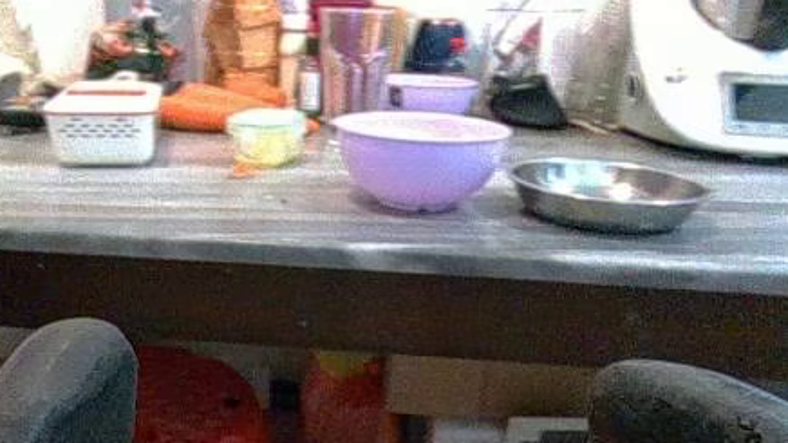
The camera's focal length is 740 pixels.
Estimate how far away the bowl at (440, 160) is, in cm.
57.1
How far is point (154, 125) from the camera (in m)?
0.697
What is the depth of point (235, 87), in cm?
102.7
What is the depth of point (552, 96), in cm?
100.6
